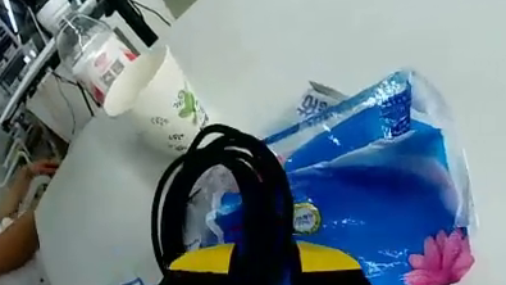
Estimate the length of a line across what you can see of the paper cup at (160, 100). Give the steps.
True span ~ 5.4 cm
Edge pixels: (138, 130), (182, 73)
Apparent span = sqrt((182 - 138)**2 + (130 - 73)**2) = 72 px
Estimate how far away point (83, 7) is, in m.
0.348
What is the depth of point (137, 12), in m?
0.565
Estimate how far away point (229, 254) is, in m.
0.095
